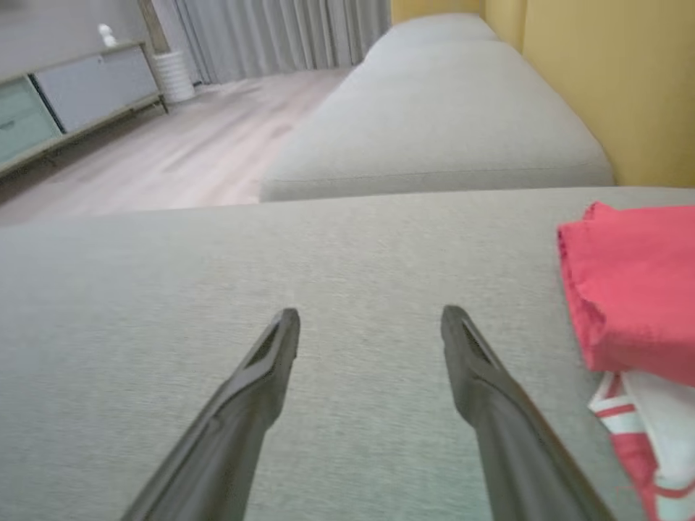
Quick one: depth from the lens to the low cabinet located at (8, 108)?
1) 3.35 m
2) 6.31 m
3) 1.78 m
3)
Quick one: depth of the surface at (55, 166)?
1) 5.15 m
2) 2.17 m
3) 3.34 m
2)
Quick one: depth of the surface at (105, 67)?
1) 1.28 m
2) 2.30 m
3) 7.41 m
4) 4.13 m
2)
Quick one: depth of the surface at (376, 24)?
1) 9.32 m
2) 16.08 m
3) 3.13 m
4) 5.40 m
3)
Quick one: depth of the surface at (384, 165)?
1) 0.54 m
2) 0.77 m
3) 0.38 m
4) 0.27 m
1)
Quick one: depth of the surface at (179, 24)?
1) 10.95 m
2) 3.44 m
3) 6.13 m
2)
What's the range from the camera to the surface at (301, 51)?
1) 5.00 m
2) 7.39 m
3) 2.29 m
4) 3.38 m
4)
